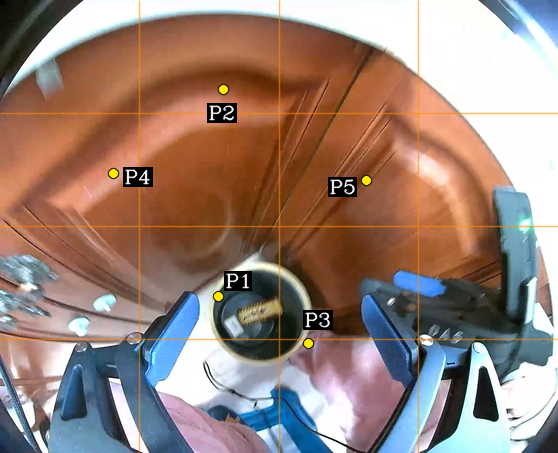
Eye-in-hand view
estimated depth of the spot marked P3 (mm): 524
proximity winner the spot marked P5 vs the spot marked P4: spot marked P4
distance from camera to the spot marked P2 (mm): 109
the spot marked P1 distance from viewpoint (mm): 463
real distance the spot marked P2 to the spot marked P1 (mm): 435
